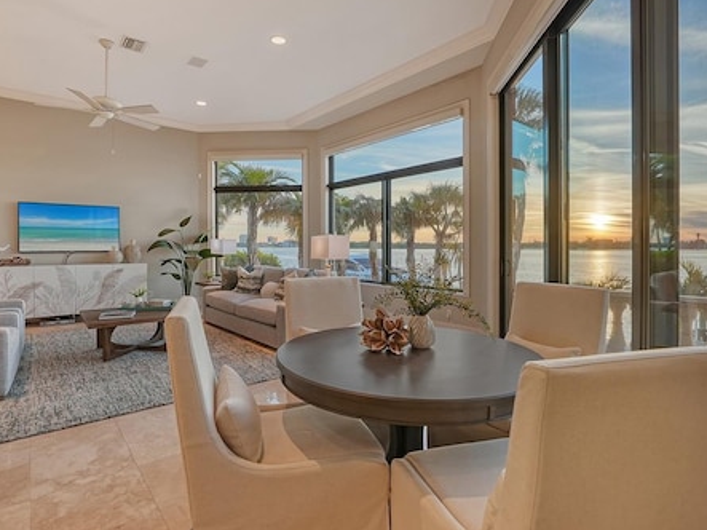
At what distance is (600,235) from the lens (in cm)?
231

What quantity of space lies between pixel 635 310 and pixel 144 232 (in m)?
6.62

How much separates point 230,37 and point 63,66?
2116mm

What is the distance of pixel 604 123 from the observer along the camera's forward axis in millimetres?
2271

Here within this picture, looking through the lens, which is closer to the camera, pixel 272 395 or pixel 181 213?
pixel 272 395

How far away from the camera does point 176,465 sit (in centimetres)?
213

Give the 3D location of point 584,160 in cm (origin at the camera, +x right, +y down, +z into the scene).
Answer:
(138, -62, 251)

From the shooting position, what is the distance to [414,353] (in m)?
1.68

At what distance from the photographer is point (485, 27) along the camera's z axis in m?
3.70

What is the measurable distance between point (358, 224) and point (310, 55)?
99.2 inches

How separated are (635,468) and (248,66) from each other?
4960mm

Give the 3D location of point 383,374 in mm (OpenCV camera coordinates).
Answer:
(100, 361, 1379)

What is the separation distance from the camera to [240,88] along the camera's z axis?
17.4ft

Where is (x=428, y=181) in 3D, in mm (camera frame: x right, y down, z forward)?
(932, -1039, 5226)

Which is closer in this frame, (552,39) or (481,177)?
(552,39)

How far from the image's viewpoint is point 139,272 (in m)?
6.21

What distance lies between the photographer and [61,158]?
590 cm

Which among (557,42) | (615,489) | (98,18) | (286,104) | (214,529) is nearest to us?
(615,489)

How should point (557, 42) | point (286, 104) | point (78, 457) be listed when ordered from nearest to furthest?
point (78, 457) < point (557, 42) < point (286, 104)

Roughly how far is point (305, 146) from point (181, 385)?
20.0ft

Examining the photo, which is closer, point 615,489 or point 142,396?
point 615,489

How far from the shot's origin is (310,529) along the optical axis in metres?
1.26

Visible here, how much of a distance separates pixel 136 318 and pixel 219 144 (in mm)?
3920
